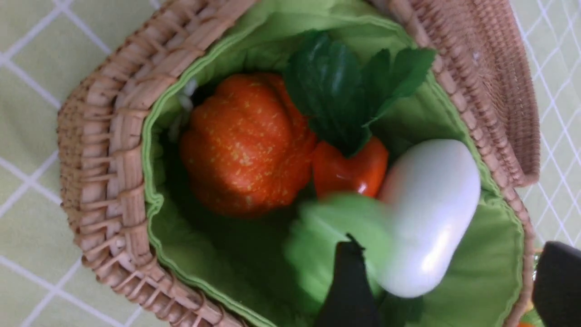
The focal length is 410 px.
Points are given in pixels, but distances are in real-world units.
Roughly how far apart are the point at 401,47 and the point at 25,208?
0.678 ft

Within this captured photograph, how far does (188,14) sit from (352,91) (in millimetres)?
91

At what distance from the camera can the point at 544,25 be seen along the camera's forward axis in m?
0.458

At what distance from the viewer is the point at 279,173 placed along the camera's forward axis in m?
0.218

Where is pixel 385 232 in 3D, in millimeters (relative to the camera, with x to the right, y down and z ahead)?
(48, 33, 211)

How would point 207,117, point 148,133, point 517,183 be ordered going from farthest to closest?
point 517,183 > point 207,117 > point 148,133

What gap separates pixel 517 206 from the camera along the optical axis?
0.242 metres

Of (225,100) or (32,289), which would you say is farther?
(32,289)

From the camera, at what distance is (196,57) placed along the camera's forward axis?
129 millimetres

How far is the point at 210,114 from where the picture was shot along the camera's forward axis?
19.7cm

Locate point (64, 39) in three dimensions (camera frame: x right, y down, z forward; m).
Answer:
(-0.121, -0.068, 0.218)

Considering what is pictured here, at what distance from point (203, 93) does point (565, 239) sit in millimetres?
531

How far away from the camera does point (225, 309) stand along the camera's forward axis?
0.157 m

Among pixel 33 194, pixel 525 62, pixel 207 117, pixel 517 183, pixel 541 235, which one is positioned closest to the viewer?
pixel 207 117

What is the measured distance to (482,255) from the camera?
262 mm

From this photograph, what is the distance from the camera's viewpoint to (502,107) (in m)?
0.361

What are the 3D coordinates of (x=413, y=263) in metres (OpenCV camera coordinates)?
(0.062, 0.049, 0.212)

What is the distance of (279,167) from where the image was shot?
213mm

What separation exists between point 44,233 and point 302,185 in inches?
5.63

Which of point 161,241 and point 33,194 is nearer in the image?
point 161,241

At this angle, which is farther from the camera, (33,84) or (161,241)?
(33,84)

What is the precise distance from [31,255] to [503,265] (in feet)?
0.896

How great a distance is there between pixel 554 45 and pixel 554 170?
0.488 ft
